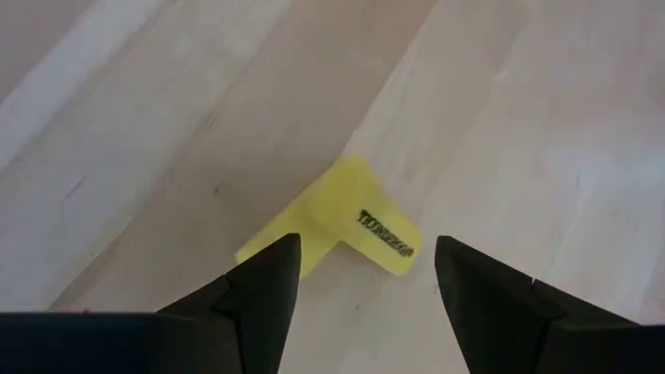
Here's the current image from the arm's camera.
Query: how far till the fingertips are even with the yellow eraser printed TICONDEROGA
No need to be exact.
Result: approx. 1 cm
